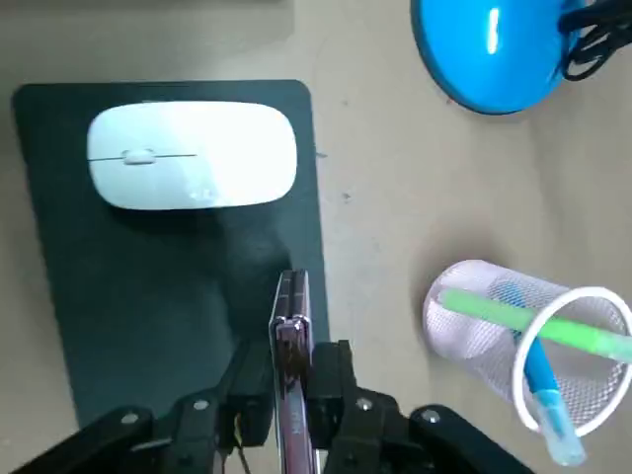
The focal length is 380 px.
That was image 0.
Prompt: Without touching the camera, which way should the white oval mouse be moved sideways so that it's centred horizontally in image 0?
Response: right

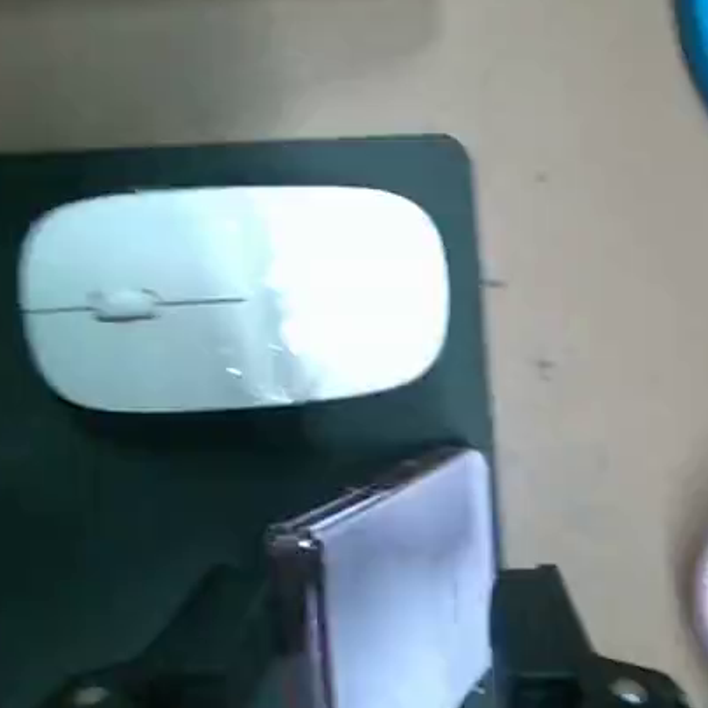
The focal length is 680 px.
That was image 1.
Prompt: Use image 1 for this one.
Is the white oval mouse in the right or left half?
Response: left

